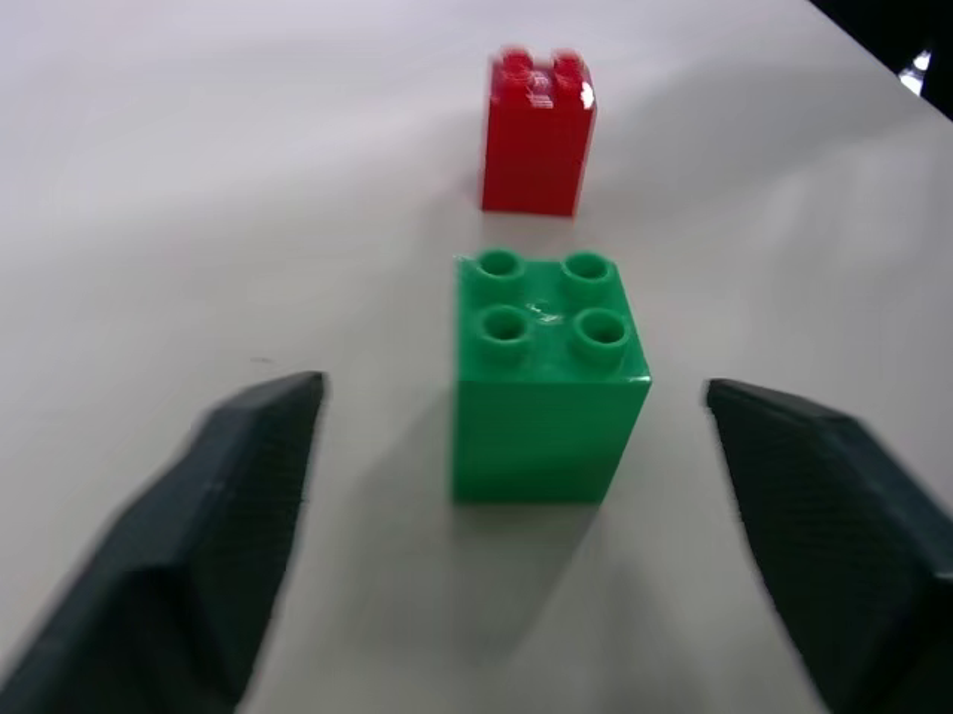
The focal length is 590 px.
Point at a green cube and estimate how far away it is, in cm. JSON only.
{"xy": [547, 378], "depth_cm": 9.8}
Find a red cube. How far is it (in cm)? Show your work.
Position in the image: (538, 131)
Endpoints: (532, 214), (545, 61)
Size in pixels = √((545 − 532)² + (214 − 61)²) = 154 px
Physical size ≈ 4.8 cm
Depth = focal length × physical size / size in pixels = 590 × 4.8 / 154 = 18.4 cm
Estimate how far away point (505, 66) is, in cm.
18.4
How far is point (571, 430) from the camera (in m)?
0.106
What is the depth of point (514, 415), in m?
0.103
